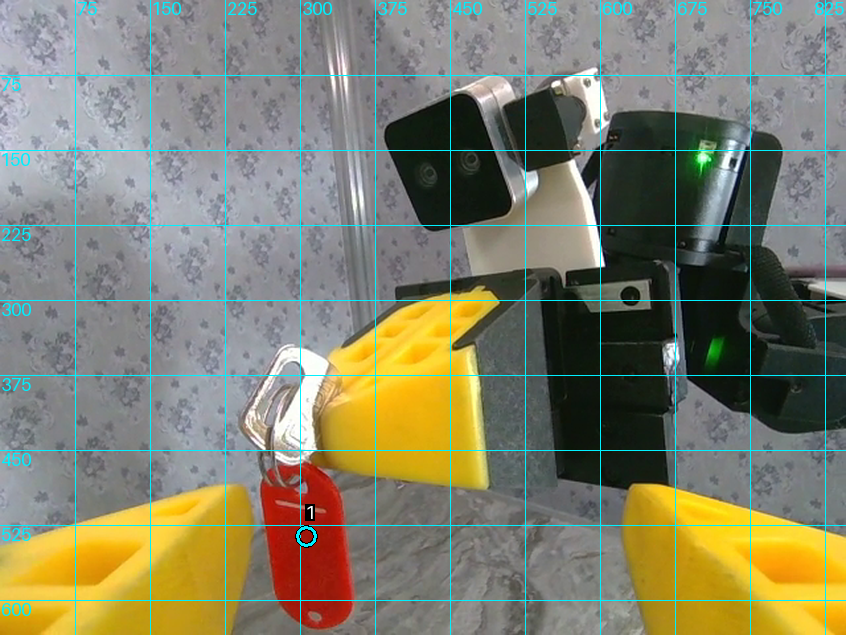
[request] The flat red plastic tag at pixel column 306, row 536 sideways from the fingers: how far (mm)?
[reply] 30 millimetres left
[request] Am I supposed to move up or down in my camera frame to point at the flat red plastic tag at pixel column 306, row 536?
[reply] Down
